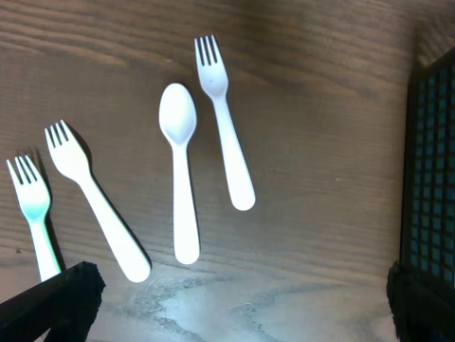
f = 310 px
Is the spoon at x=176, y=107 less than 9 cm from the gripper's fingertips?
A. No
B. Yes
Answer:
A. No
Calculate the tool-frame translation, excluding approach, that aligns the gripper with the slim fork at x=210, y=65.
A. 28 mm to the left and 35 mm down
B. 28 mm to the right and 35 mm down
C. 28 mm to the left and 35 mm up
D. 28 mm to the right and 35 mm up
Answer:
C. 28 mm to the left and 35 mm up
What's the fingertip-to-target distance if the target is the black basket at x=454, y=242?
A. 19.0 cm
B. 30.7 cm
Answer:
A. 19.0 cm
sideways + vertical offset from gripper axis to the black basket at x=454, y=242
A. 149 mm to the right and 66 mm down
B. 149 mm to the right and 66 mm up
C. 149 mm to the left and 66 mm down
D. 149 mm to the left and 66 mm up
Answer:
A. 149 mm to the right and 66 mm down
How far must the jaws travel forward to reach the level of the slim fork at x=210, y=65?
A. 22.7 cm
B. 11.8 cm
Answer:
A. 22.7 cm
